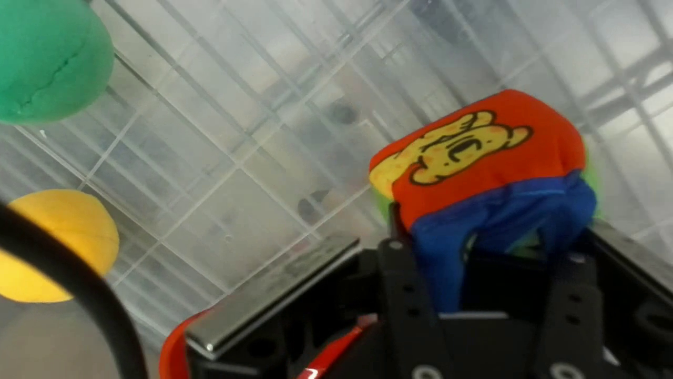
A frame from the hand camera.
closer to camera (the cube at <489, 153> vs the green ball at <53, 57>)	cube
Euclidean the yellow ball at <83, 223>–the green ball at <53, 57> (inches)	4.0
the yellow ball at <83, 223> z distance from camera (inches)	8.6
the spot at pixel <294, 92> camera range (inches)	7.8
